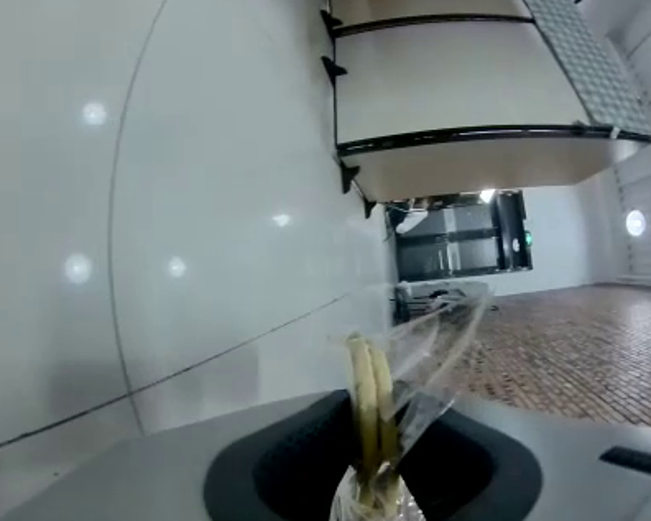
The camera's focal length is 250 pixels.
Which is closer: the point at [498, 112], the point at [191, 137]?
the point at [191, 137]
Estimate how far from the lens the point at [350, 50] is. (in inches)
about 46.1 inches
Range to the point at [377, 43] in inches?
about 44.2 inches
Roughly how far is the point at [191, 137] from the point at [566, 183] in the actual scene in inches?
about 90.6 inches
